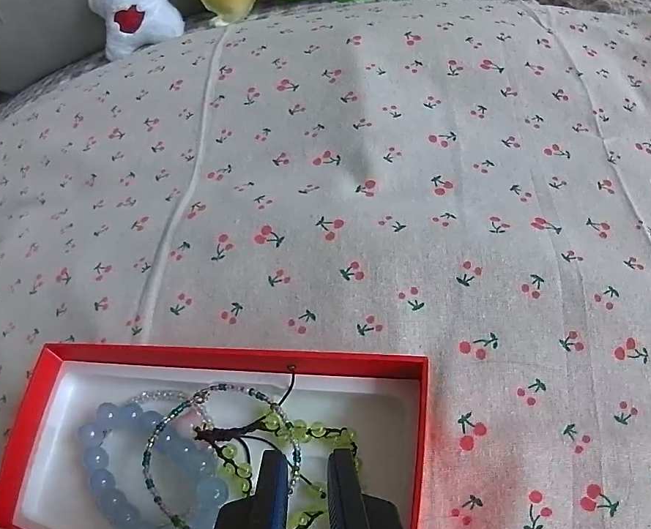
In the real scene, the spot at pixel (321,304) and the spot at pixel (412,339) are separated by five centimetres, point to point.
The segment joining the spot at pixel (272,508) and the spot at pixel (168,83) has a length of thirty-eight centimetres.
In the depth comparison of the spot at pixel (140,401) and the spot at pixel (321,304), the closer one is the spot at pixel (140,401).
